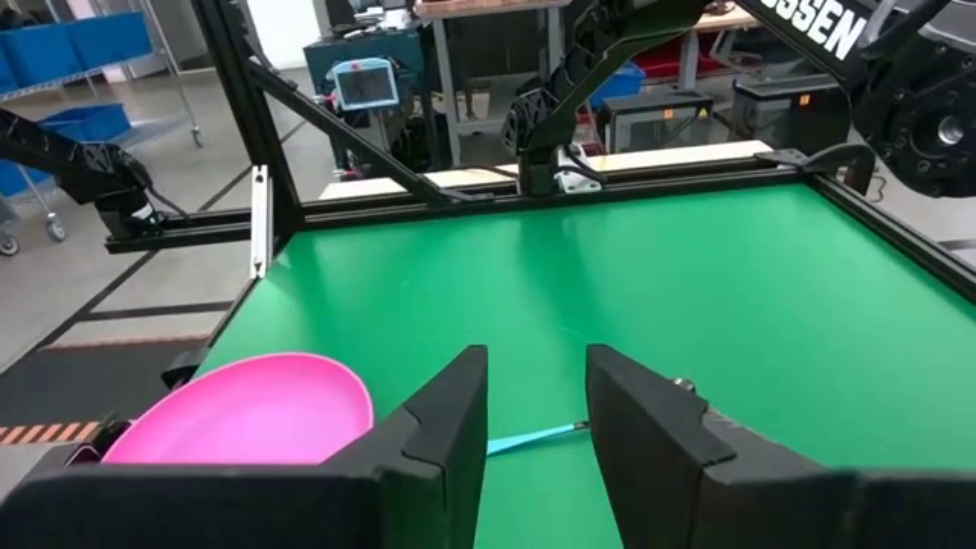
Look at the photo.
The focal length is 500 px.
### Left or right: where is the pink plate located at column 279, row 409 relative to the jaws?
left

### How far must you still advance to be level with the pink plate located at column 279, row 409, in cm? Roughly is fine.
25 centimetres

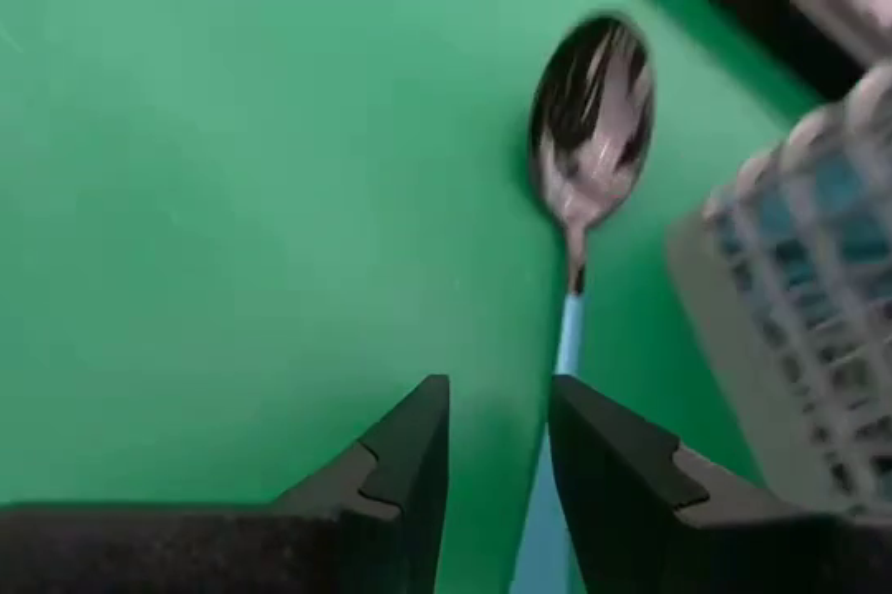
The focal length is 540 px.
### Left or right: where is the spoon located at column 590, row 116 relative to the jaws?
right

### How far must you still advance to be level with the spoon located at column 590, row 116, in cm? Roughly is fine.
4 centimetres

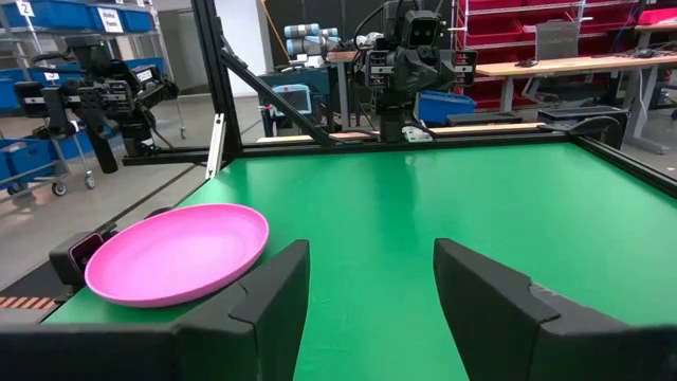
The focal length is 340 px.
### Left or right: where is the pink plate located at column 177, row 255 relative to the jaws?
left

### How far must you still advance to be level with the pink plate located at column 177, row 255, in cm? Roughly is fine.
26 centimetres

